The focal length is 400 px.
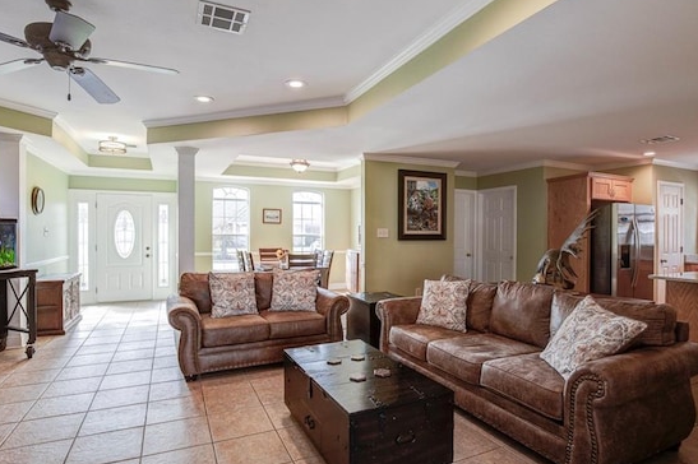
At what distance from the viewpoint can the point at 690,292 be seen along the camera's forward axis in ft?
12.4

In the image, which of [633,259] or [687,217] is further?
[687,217]

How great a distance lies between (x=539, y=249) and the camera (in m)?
6.29

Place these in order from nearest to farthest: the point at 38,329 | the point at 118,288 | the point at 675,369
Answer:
the point at 675,369 < the point at 38,329 < the point at 118,288

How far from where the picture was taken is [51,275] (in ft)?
18.3

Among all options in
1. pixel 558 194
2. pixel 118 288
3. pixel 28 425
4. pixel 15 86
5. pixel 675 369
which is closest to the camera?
pixel 675 369

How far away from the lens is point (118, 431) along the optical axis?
2669mm

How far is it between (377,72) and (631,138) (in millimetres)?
3427

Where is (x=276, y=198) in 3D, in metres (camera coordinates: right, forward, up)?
(-1.57, 8.56, 0.73)

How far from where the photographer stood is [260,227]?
8432 millimetres

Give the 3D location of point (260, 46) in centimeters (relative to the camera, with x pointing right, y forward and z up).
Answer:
(-63, 285, 133)

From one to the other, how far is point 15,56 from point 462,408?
14.1ft

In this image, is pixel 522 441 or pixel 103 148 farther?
pixel 103 148

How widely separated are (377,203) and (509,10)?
12.5ft

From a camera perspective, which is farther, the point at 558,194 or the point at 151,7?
the point at 558,194

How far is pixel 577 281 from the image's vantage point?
573 cm

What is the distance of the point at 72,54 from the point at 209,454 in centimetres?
254

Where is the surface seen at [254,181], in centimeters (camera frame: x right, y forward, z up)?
(-197, 829, 105)

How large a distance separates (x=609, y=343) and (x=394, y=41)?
2346mm

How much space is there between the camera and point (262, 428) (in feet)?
8.84

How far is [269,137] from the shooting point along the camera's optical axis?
4.65 metres

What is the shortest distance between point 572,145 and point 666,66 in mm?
2645

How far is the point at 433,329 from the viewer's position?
11.5 feet
